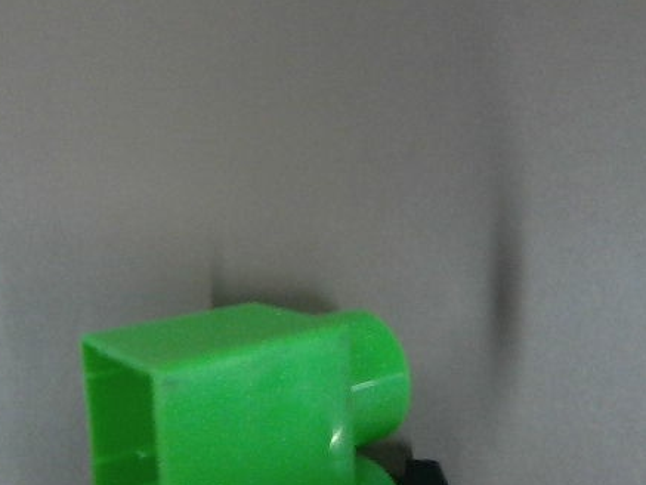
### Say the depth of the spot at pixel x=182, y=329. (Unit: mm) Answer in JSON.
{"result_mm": 123}

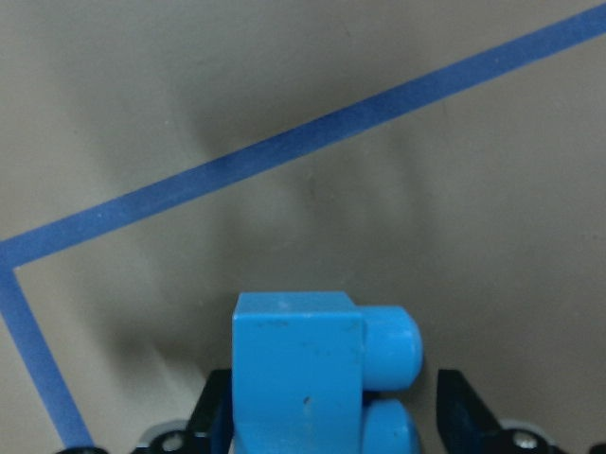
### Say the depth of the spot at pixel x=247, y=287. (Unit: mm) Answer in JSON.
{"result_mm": 156}

